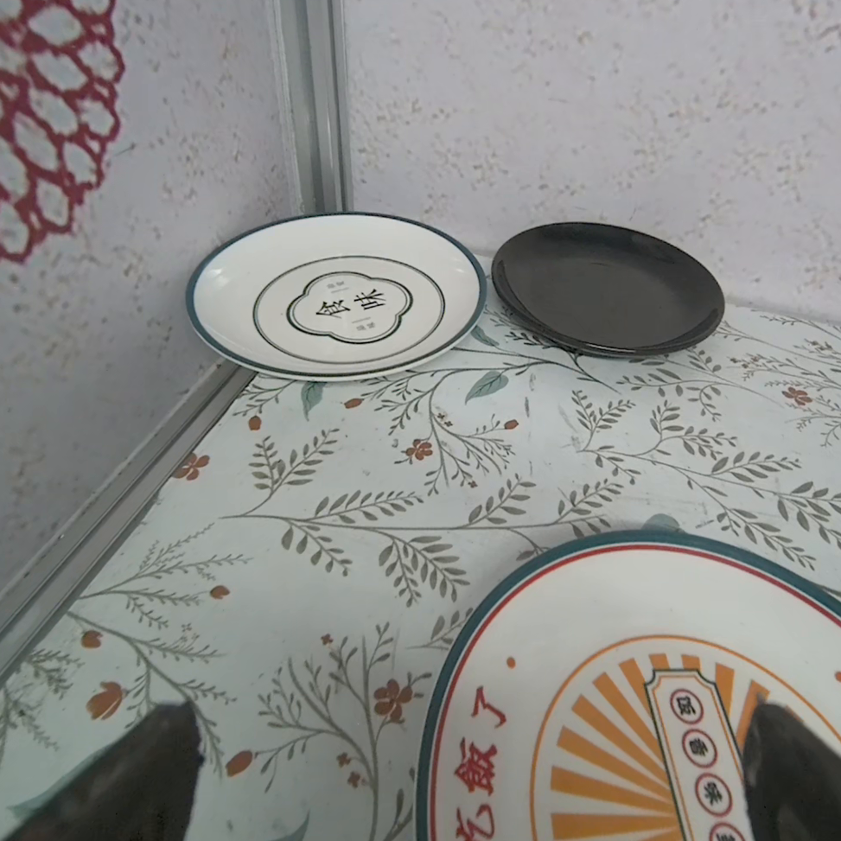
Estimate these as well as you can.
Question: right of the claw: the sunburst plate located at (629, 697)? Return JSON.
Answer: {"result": true}

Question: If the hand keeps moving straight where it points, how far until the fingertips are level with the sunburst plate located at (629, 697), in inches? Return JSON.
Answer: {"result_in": 3.0}

